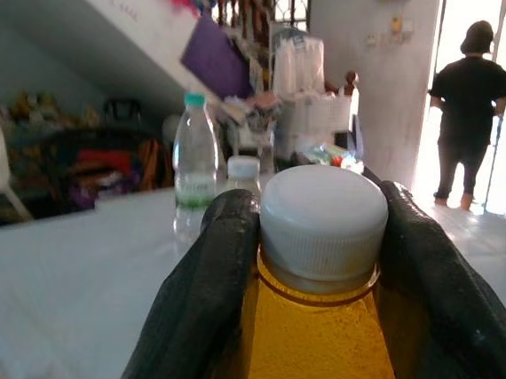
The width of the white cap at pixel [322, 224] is 2.6cm.
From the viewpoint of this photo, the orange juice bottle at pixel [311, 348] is 8.1cm away.
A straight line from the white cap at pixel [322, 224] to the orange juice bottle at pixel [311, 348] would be 3.2cm long.
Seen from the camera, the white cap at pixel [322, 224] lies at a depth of 6.9cm.
